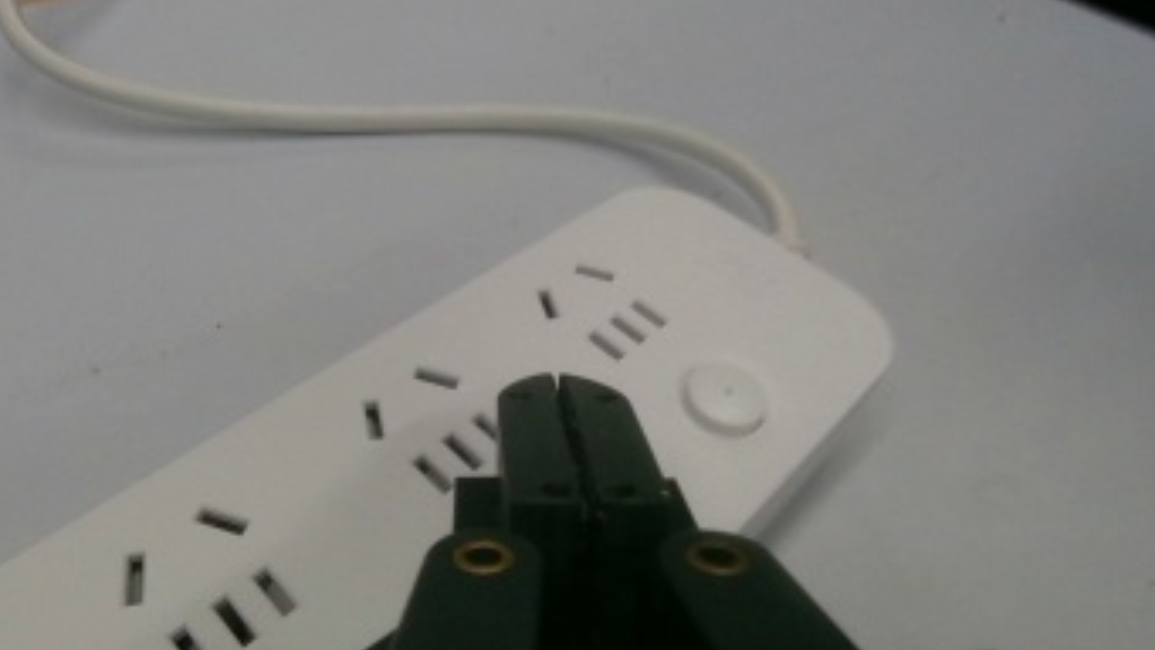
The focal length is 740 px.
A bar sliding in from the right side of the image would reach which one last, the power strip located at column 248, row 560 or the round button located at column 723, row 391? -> the power strip
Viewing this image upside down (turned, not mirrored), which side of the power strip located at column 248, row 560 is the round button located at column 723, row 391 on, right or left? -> left
